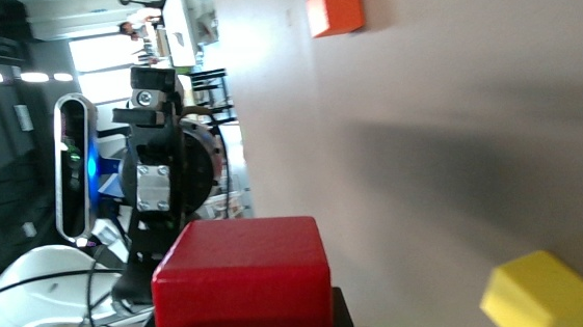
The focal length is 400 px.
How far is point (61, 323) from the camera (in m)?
0.563
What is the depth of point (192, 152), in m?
0.362
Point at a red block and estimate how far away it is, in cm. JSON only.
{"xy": [335, 8], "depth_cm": 46.6}
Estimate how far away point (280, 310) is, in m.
0.117
